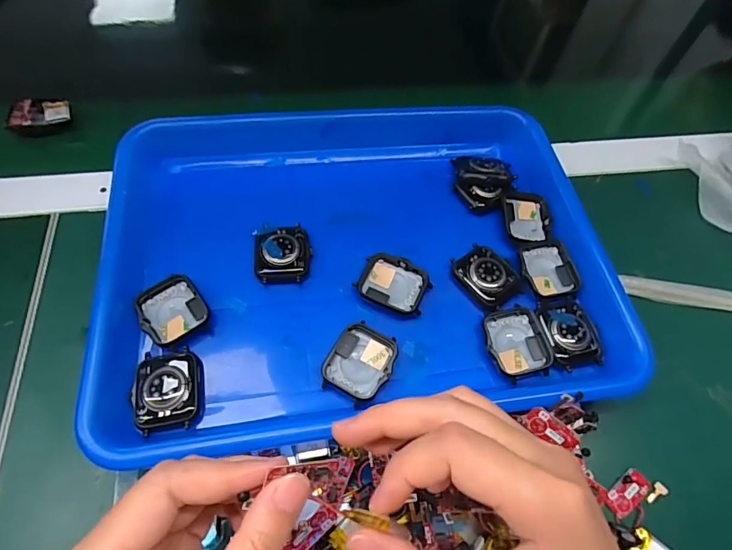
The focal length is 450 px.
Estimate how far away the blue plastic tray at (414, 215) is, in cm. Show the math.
Edges: (75, 418), (647, 334)
Actual size ≈ 40.8 cm
Size in pixels = √((647 − 75)² + (418 − 334)²) = 578 px
Distance from the camera = focal length × actual size ÷ size in pixels = 450 × 40.8 ÷ 578 = 31.8 cm
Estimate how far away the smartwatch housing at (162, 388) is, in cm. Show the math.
Edges: (147, 353), (146, 436)
Actual size ≈ 4.7 cm
Size in pixels = √((147 − 146)² + (436 − 353)²) = 83 px
Distance from the camera = focal length × actual size ÷ size in pixels = 450 × 4.7 ÷ 83 = 25.5 cm
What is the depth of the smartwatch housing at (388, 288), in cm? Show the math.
Edges: (363, 268), (423, 297)
Actual size ≈ 4.4 cm
Size in pixels = √((423 − 363)² + (297 − 268)²) = 67 px
Distance from the camera = focal length × actual size ÷ size in pixels = 450 × 4.4 ÷ 67 = 29.6 cm
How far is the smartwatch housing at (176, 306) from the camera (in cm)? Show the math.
Edges: (140, 327), (199, 293)
Actual size ≈ 4.2 cm
Size in pixels = √((199 − 140)² + (327 − 293)²) = 68 px
Distance from the camera = focal length × actual size ÷ size in pixels = 450 × 4.2 ÷ 68 = 27.8 cm
